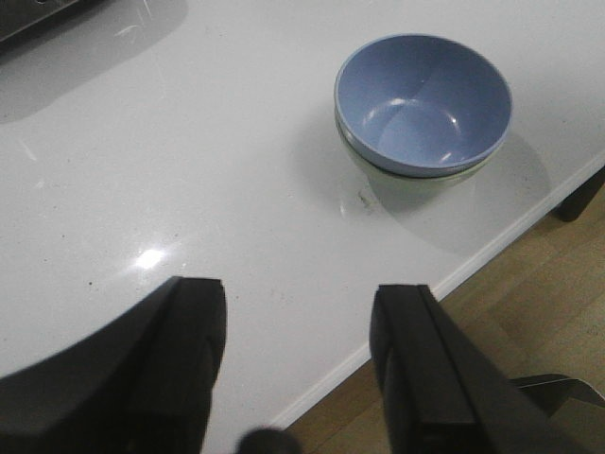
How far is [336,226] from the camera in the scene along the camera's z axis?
1.263 ft

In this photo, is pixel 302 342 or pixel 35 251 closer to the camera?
pixel 302 342

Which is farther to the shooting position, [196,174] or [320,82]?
[320,82]

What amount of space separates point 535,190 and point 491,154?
0.081 m

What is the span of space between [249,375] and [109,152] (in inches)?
9.81

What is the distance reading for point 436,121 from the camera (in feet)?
1.322

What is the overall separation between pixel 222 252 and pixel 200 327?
293mm

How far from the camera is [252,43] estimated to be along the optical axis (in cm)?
49.7

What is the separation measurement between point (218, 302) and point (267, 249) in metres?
0.274

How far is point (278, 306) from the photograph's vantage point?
0.358 m

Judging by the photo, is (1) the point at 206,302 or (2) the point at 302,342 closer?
(1) the point at 206,302

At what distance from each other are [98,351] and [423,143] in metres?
0.352

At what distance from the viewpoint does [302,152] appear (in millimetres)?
424

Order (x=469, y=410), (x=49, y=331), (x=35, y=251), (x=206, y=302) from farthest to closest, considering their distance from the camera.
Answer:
(x=35, y=251) → (x=49, y=331) → (x=206, y=302) → (x=469, y=410)

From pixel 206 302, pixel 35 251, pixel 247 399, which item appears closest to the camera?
pixel 206 302

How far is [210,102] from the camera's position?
0.462m

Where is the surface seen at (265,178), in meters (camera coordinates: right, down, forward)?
(-0.034, -0.025, 0.414)

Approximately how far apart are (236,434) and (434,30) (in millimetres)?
414

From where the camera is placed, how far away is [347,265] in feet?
1.208

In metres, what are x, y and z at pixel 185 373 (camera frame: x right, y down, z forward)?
(-0.021, 0.030, 0.083)

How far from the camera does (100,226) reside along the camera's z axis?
40.5cm

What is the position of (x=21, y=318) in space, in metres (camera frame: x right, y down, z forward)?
(-0.225, 0.090, 0.373)

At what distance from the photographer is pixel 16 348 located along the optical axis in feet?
1.187
